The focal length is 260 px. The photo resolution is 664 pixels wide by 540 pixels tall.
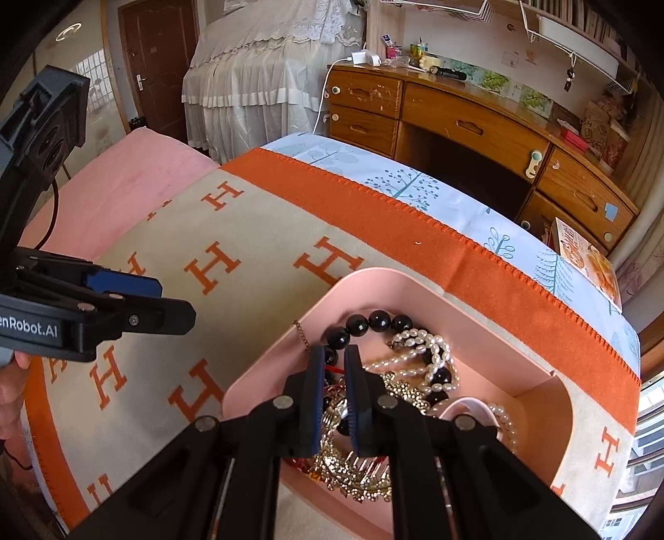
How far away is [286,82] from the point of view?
785 millimetres

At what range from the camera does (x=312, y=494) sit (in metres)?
0.090

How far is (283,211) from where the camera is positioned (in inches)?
9.89

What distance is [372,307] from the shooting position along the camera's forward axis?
0.172 meters

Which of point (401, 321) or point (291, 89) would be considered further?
point (291, 89)

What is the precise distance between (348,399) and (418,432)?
3.2 cm

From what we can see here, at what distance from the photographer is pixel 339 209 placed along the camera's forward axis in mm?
251

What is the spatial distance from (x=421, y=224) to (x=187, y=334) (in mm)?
234

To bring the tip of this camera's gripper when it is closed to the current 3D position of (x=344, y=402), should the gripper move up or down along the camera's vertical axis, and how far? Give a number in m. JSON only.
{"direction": "down", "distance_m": 0.026}

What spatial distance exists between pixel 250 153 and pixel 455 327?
362 millimetres

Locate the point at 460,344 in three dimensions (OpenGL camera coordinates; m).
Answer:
(0.082, -0.037, -0.147)

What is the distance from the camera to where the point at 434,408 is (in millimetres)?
122

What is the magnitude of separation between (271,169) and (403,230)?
193 mm

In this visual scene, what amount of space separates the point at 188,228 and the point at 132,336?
13.3cm

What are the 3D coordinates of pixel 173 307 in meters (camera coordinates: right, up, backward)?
(-0.081, -0.011, -0.110)

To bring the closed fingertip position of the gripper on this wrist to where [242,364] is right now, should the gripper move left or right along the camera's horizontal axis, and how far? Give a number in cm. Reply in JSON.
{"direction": "left", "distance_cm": 6.3}

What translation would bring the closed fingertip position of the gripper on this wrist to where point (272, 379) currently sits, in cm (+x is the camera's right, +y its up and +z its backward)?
(-3.5, -1.5, -0.3)

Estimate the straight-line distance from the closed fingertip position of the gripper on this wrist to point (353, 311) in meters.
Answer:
0.047

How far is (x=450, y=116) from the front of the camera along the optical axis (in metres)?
0.585

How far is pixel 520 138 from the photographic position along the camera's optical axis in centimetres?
46.9

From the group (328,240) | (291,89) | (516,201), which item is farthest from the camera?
(291,89)

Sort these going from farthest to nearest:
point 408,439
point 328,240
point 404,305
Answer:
point 328,240
point 404,305
point 408,439

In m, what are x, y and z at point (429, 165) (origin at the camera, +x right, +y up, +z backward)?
(0.415, 0.520, -0.945)

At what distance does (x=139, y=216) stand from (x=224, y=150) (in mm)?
1164

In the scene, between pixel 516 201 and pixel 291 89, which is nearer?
pixel 516 201

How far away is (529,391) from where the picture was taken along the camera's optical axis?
12.1cm

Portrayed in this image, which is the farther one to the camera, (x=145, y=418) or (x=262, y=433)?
(x=145, y=418)
